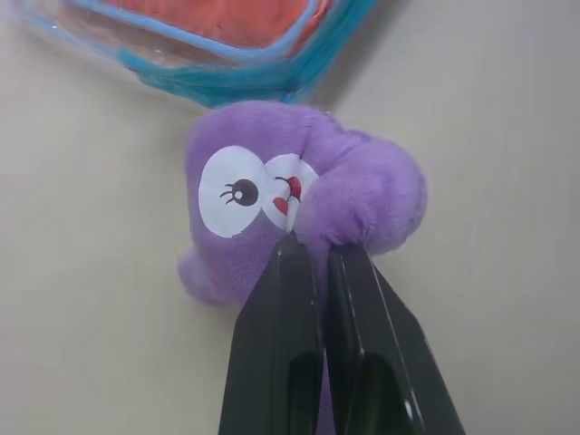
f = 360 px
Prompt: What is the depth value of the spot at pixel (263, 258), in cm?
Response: 10.3 centimeters

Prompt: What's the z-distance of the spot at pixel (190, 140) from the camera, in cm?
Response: 12.1 centimeters

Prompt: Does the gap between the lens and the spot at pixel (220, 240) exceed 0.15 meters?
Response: no

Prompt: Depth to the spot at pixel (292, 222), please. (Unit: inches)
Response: 3.9 inches

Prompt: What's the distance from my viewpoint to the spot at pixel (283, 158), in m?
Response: 0.106 meters

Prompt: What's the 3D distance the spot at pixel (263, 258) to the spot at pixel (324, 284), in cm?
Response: 3.0 centimeters

